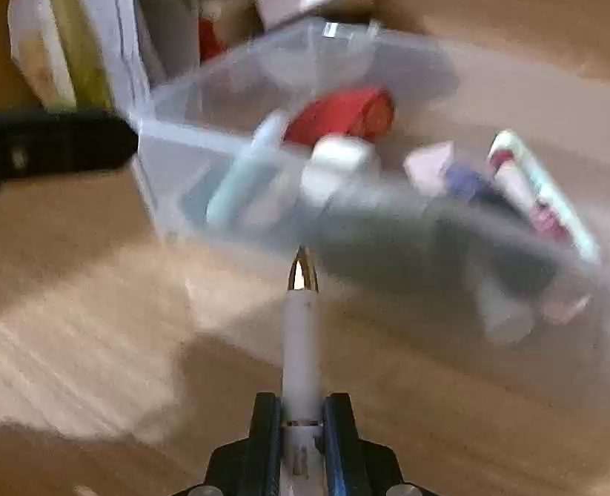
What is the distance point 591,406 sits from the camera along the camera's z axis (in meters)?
0.14

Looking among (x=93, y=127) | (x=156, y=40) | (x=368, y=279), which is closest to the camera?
(x=93, y=127)

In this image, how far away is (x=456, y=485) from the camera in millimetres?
136

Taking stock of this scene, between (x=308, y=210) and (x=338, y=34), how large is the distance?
17.2cm

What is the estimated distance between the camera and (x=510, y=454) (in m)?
0.14

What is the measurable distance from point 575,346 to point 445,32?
305 millimetres

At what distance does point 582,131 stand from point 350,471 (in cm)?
23.7

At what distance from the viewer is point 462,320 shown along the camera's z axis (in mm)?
159

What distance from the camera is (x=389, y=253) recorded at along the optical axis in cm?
16.0

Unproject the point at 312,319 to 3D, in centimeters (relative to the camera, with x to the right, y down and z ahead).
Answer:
(0.2, 2.2, 13.9)

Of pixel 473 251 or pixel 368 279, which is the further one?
pixel 368 279

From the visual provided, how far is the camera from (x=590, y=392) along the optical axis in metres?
0.14

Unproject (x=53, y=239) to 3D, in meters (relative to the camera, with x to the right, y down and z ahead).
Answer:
(-0.162, -0.009, 0.265)

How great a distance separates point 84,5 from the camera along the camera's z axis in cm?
31.3

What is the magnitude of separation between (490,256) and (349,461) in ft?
0.26

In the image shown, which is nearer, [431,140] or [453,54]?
[453,54]

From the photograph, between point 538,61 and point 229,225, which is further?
point 538,61

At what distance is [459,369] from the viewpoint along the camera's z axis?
0.17m

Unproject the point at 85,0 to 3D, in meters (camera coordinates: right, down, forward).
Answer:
(-0.178, -0.211, 0.309)

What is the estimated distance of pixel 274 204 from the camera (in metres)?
0.18

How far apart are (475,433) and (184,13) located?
34.3cm

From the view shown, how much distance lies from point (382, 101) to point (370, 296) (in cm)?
14.3

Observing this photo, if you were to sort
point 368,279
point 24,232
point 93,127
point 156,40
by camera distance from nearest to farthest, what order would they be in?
point 93,127
point 368,279
point 24,232
point 156,40
